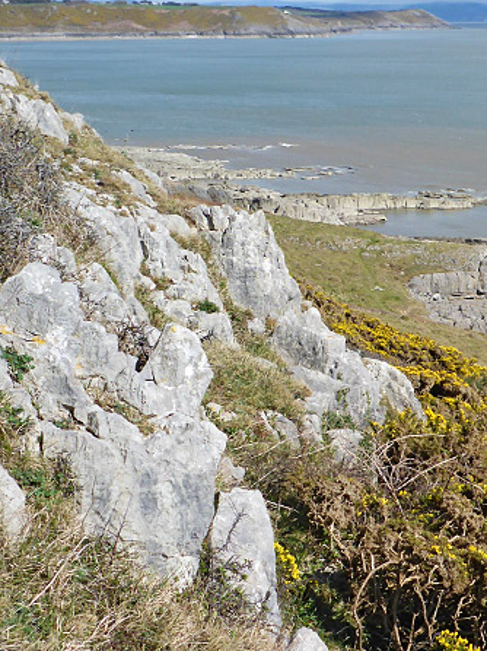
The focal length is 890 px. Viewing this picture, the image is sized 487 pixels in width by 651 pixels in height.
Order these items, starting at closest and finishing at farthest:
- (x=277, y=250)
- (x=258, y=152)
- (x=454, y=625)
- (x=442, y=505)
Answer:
1. (x=454, y=625)
2. (x=442, y=505)
3. (x=277, y=250)
4. (x=258, y=152)

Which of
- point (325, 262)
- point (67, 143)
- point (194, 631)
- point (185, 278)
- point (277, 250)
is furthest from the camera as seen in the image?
point (325, 262)

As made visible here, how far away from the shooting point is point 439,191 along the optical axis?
5291 cm

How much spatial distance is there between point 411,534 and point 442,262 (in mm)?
29547

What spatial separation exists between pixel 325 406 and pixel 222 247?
17.9ft

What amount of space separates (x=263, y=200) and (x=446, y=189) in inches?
543

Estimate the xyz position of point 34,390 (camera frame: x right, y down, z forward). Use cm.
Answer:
(-152, 48, 671)

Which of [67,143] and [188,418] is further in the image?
[67,143]

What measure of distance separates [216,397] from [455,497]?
2602 mm

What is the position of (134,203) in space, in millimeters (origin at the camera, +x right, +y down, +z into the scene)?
(-1763, -2018, 15050)

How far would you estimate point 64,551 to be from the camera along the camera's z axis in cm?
551

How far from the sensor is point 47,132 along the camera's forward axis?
19297 millimetres

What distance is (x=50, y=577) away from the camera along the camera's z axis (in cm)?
523

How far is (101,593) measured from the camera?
5477mm

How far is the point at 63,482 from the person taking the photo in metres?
6.11

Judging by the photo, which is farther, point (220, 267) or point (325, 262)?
point (325, 262)

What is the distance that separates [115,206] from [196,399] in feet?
21.4

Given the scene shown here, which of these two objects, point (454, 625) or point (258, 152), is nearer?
point (454, 625)

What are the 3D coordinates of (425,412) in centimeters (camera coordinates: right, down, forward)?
(253, 121, 1210)

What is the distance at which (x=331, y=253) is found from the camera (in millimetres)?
36120

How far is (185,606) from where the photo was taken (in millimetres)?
5813

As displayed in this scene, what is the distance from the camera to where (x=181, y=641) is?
17.2 feet

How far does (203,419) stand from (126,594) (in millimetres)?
2361
